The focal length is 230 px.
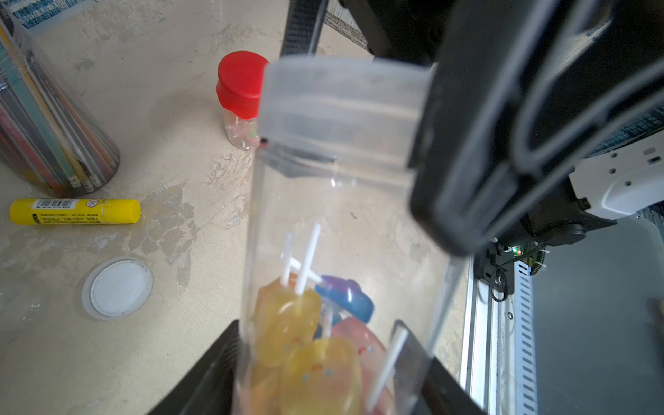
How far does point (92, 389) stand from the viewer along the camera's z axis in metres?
0.205

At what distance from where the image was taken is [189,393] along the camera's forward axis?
0.202ft

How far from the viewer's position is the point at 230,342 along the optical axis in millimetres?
78

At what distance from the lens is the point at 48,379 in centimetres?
19.9

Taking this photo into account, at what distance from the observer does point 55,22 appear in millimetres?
323

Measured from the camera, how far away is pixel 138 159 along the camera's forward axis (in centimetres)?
28.7

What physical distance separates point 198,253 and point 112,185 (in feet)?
0.403

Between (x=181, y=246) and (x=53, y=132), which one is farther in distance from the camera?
(x=181, y=246)

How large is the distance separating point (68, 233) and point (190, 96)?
0.697ft

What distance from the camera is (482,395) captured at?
304 mm

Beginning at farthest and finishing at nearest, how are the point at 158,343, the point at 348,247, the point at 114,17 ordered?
the point at 114,17 > the point at 158,343 > the point at 348,247

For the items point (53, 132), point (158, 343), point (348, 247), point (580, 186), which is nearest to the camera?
point (348, 247)

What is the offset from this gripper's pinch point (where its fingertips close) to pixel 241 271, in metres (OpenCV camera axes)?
(-0.094, 0.028, 0.179)

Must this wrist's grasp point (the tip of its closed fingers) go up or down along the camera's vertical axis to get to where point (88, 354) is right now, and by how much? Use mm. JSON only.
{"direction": "down", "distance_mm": 81}

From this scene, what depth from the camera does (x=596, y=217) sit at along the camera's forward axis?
11.05 inches

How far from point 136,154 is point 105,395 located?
9.20 inches

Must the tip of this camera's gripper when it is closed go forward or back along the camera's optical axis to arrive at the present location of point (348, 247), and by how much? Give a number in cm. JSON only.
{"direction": "back", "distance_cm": 2.4}

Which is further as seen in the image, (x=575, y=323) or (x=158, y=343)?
(x=575, y=323)

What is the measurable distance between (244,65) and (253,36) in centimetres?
21.9

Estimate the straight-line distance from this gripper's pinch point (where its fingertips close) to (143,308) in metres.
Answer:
0.234

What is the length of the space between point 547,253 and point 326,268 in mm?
560

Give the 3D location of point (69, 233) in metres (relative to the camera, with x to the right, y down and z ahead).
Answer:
(-0.260, 0.032, 0.240)

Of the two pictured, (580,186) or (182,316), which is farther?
(580,186)

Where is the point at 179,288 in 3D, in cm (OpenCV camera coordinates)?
(-15.3, 8.8, 25.1)

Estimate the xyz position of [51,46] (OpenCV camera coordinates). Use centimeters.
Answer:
(-35.8, -19.3, 30.8)

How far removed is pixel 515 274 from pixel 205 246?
48.1cm

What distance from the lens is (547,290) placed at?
399 mm
